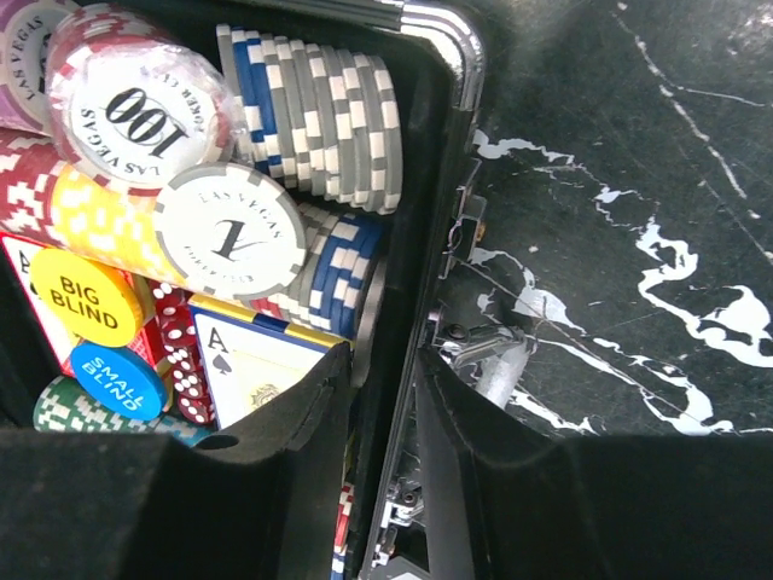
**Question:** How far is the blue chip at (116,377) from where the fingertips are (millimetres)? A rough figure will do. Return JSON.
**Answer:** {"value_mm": 148}

